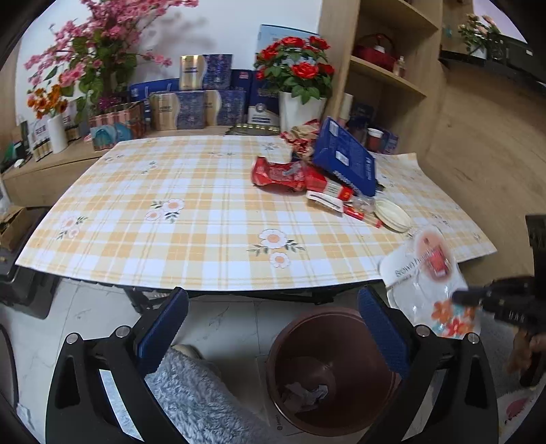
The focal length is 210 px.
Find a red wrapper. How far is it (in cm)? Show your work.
Position in the image: (289, 175)
Opposite edges: (252, 170), (304, 177)
Size in pixels = √((304 - 252)² + (177 - 170)²) = 52 px
Physical size ≈ 9.2 cm
Distance = focal length × physical size / size in pixels = 210 × 9.2 / 52 = 37.2 cm
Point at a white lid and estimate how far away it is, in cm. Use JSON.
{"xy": [395, 218], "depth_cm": 38.4}
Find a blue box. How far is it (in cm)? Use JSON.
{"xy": [338, 153], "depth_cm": 35.6}
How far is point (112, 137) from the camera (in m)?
0.565
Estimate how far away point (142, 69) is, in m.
0.674
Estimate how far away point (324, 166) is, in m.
0.352
